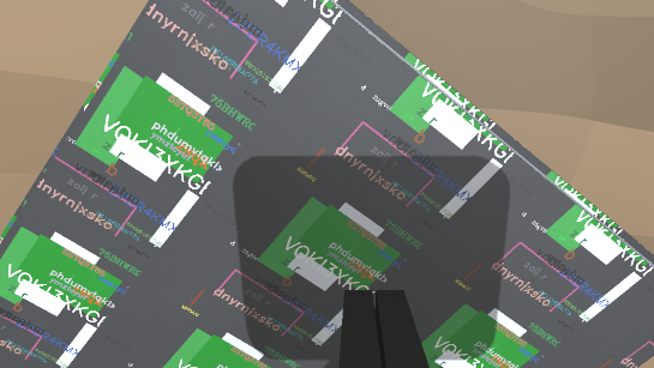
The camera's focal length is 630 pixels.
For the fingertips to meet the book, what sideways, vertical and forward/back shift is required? 2.4 centimetres left, 0.5 centimetres up and 2.8 centimetres forward, relative to the hand.
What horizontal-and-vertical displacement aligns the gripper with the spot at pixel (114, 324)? Translate 6.6 centimetres left and 2.3 centimetres down.
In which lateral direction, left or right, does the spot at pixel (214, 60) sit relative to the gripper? Left.
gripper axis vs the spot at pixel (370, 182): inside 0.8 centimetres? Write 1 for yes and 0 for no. 0
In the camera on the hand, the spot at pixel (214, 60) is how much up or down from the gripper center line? 4.7 centimetres up in the wrist view.
